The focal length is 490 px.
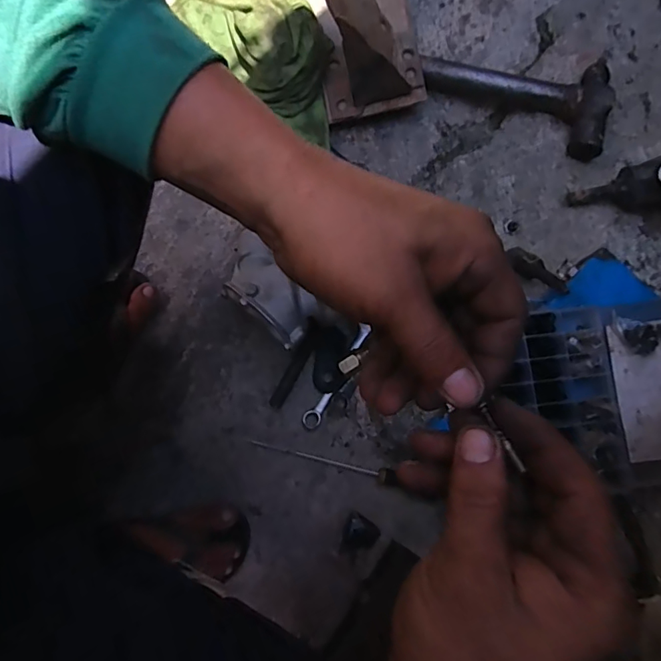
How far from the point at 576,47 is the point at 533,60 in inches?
2.33

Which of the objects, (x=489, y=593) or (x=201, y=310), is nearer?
(x=489, y=593)

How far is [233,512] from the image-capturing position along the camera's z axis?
22.82 inches

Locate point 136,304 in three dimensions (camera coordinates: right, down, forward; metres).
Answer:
(-0.248, -0.033, 0.621)

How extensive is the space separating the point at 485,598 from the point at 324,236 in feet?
0.481

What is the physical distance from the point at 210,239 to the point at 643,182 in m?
0.549

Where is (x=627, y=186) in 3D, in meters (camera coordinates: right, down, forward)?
(0.363, -0.177, 0.589)

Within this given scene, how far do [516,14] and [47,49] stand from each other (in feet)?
2.454

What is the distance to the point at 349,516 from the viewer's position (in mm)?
581

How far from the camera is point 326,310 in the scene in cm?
54.0

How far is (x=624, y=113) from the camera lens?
0.650 meters

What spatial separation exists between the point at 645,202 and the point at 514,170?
0.530 feet

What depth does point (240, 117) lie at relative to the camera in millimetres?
198

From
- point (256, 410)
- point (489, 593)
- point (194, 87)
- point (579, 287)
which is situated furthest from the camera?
point (256, 410)

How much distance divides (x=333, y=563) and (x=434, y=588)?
1.416 ft

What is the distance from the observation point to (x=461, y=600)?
17.6 centimetres

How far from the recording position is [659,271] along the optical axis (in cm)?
62.2

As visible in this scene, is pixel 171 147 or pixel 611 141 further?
pixel 611 141

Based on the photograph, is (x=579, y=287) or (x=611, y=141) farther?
(x=611, y=141)

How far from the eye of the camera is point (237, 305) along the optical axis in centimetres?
63.6

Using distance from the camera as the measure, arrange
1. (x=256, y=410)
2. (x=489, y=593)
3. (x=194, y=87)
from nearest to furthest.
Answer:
(x=489, y=593), (x=194, y=87), (x=256, y=410)

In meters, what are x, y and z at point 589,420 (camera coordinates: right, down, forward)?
(0.272, 0.094, 0.508)

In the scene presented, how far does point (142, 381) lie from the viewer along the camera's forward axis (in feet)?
2.042
